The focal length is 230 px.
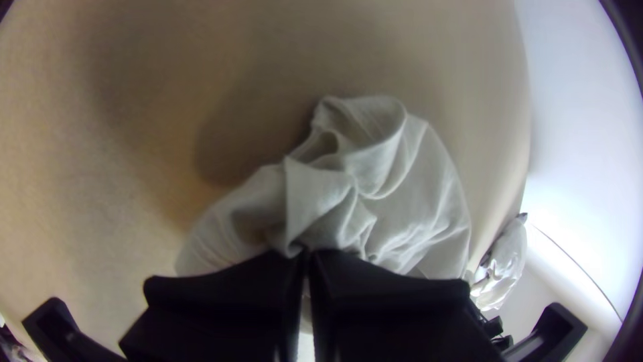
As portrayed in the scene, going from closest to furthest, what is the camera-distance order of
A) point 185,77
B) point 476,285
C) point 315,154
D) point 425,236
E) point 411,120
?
1. point 185,77
2. point 315,154
3. point 411,120
4. point 425,236
5. point 476,285

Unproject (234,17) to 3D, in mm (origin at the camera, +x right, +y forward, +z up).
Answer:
(-26, 66, 62)

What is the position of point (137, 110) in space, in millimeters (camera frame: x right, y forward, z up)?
(-63, 67, 28)

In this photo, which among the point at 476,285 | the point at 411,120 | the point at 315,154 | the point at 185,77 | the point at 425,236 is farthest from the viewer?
the point at 476,285

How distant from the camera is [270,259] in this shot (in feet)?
0.26

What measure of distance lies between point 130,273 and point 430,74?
21.0 centimetres

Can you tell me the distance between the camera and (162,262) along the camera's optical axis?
101 millimetres

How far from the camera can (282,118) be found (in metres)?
0.09

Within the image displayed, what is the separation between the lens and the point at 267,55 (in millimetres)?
79

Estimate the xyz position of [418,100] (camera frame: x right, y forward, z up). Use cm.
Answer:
(6.8, 12.0, 5.1)

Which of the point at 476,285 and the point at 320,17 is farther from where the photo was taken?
the point at 476,285

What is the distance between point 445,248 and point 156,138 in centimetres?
22.3

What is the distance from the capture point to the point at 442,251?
0.17 m

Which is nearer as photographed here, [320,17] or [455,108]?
[320,17]

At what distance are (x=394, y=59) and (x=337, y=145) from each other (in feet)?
0.19

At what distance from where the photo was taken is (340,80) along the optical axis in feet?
0.31

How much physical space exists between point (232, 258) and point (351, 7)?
0.402 feet

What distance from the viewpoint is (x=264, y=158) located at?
3.92 inches

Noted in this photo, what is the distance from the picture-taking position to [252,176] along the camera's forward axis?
98 millimetres

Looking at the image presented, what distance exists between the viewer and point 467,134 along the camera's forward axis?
6.29 inches

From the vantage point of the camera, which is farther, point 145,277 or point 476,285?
point 476,285

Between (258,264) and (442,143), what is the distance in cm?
14.5

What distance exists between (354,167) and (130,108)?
0.09m
